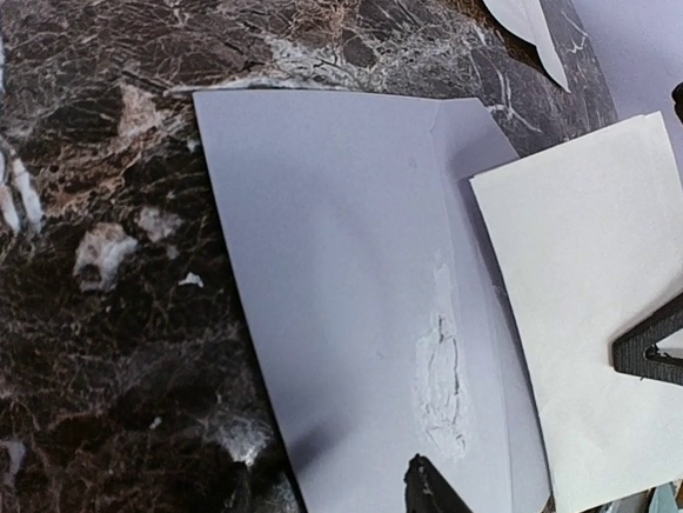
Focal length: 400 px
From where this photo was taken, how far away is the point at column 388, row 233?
13.3 centimeters from the camera.
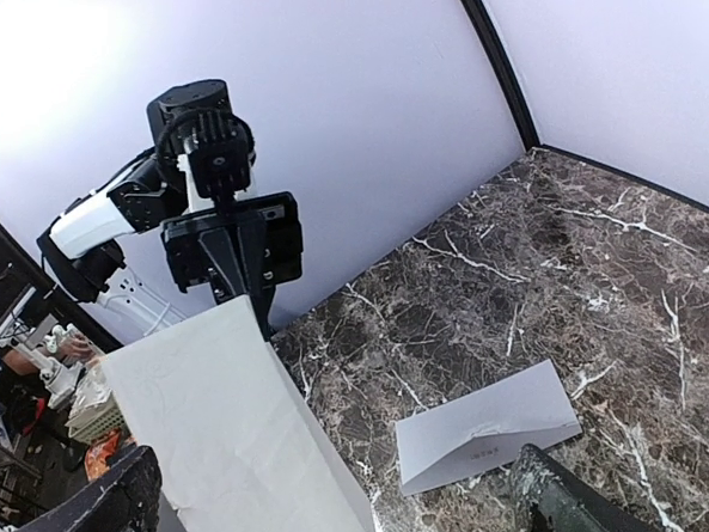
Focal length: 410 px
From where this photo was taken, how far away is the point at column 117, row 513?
6.8 centimeters from the camera.
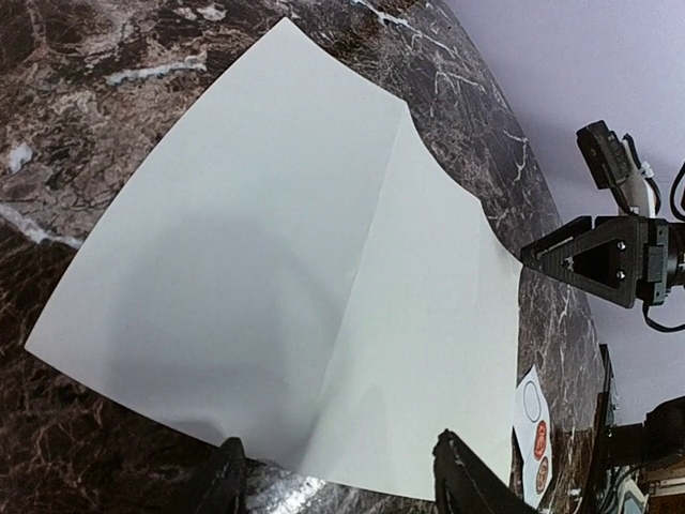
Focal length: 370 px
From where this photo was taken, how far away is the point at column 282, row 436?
10.7 centimeters from the camera.
